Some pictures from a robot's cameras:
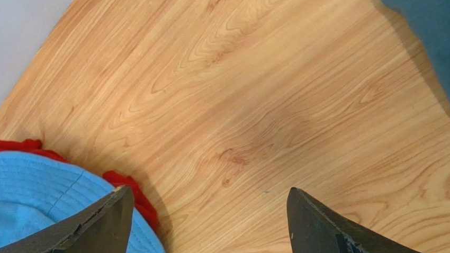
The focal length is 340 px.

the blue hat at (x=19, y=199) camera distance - 29.6 centimeters
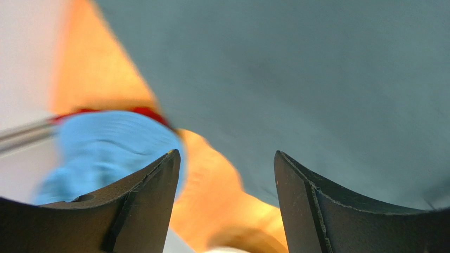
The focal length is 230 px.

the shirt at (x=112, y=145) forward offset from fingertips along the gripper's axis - 10.2 centimeters
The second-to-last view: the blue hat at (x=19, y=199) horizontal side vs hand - left
